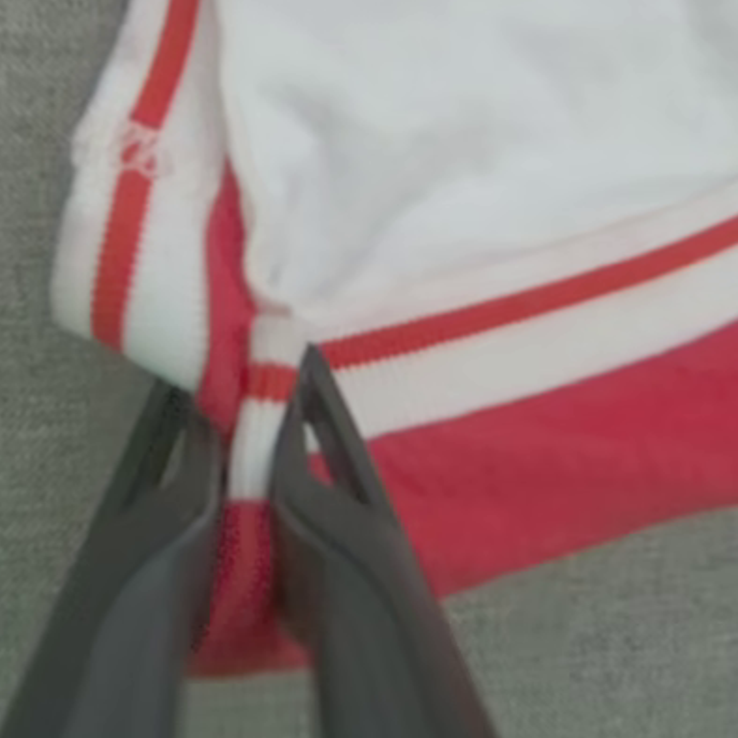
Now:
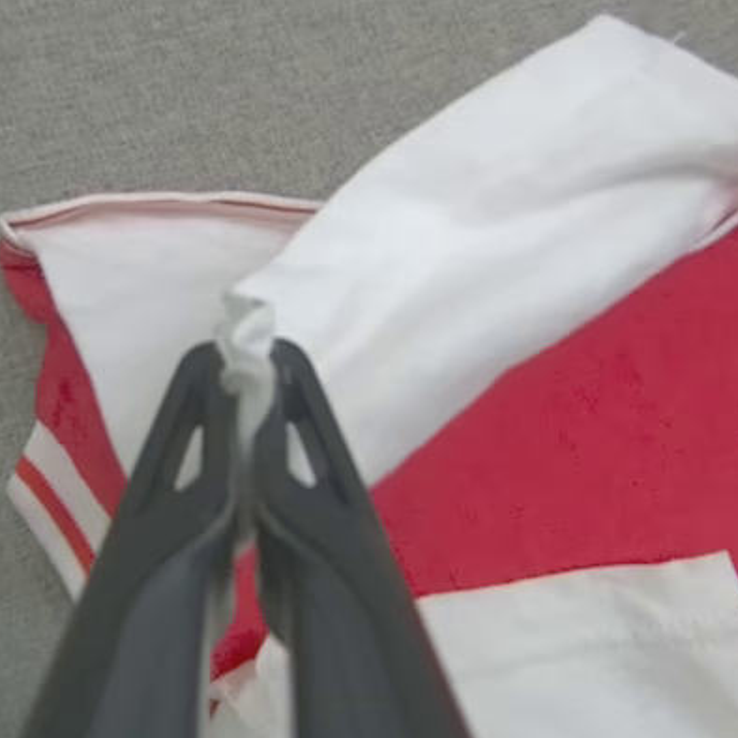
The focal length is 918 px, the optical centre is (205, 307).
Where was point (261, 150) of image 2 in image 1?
out of view
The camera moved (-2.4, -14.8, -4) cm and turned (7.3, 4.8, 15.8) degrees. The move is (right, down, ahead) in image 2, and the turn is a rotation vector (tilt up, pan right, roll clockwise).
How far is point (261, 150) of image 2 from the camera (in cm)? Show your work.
Same point in image 1: out of view, so can't triangulate
Depth by eye ≈ 22.4 cm
